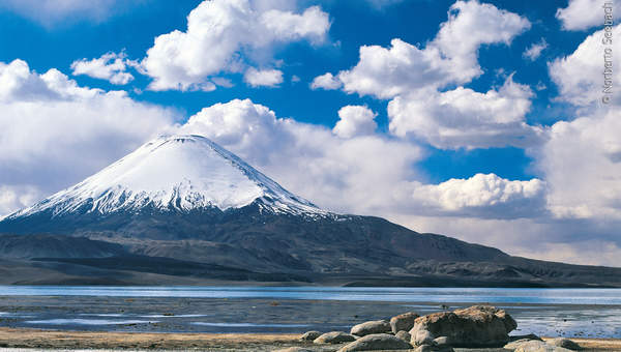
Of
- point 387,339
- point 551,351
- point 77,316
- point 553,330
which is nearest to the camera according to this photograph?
point 551,351

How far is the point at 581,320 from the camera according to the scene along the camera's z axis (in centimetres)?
6762

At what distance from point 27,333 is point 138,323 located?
13.4 meters

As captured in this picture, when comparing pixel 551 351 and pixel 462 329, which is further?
pixel 462 329

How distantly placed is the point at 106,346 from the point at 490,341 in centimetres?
2141

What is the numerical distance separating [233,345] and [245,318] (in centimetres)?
2806

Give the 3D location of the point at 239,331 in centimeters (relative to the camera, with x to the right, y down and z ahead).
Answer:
(-515, 1132, 5250)

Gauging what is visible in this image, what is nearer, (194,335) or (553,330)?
(194,335)

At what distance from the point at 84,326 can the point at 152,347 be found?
60.9 ft

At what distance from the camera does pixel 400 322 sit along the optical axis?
47344 mm

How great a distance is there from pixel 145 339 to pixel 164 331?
7604 mm

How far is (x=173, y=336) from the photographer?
4534 cm

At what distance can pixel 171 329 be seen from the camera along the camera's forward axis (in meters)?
52.6

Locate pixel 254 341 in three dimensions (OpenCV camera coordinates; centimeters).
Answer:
(-341, 997, 4362)

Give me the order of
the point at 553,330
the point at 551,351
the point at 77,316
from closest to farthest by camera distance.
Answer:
the point at 551,351 < the point at 553,330 < the point at 77,316

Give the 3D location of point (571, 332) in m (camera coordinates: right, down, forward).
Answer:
(19.25, 11.55, 53.19)

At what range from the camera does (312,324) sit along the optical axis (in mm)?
60625

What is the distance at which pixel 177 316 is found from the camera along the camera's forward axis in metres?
69.6

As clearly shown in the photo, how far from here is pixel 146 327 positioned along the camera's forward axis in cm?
5369

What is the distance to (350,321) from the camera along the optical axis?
6425 cm

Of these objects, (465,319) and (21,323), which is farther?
(21,323)

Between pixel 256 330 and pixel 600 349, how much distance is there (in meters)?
24.7

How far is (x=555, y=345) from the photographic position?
36.1m
